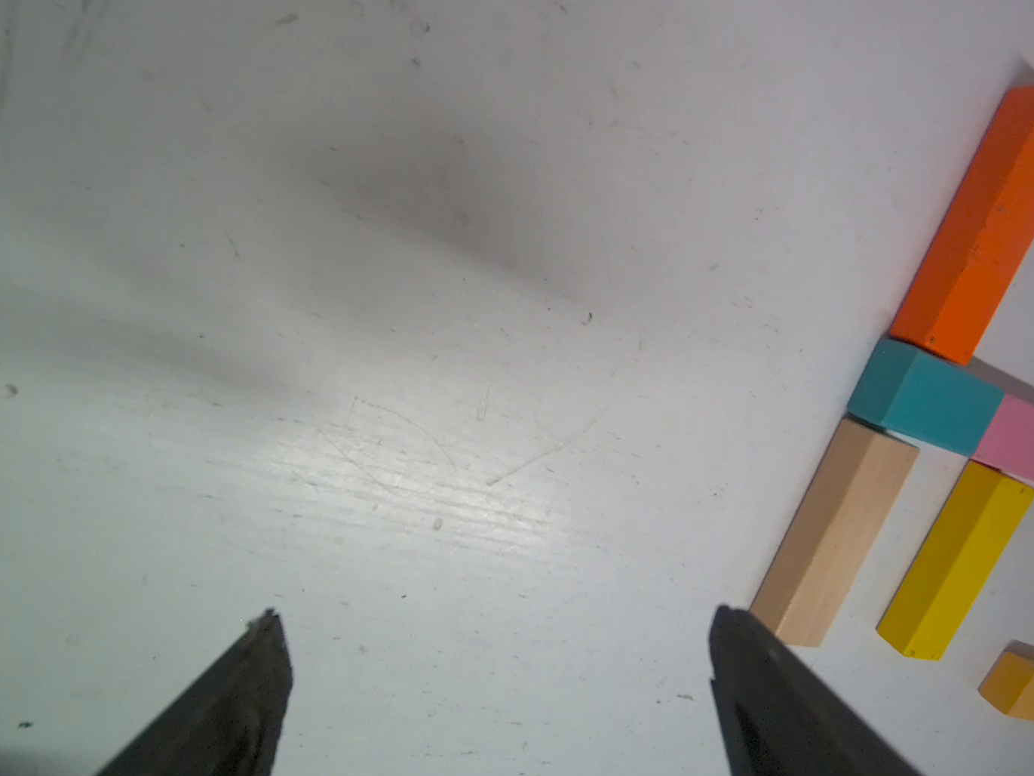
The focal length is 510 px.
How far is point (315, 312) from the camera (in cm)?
13.2
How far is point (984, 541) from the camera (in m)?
0.23
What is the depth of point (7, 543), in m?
0.13
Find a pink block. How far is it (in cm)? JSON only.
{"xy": [1022, 445], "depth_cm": 21.3}
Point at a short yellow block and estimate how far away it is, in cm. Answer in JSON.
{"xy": [986, 505], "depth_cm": 22.0}
